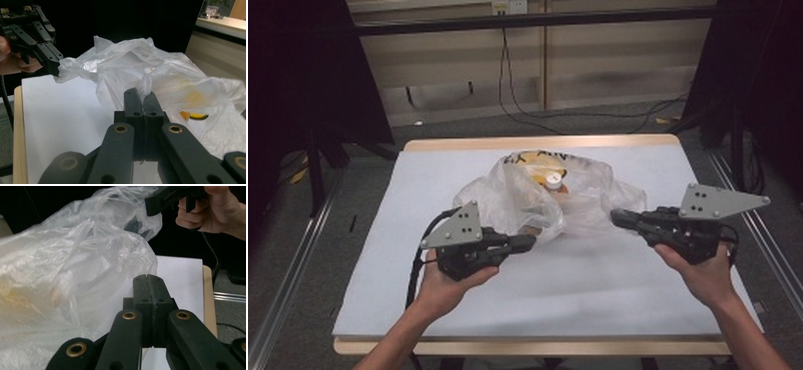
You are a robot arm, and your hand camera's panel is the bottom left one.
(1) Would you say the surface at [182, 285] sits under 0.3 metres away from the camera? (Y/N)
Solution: N.
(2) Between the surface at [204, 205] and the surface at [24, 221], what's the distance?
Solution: 1.44 metres.
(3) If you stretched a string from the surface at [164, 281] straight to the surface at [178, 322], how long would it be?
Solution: 0.39 metres.
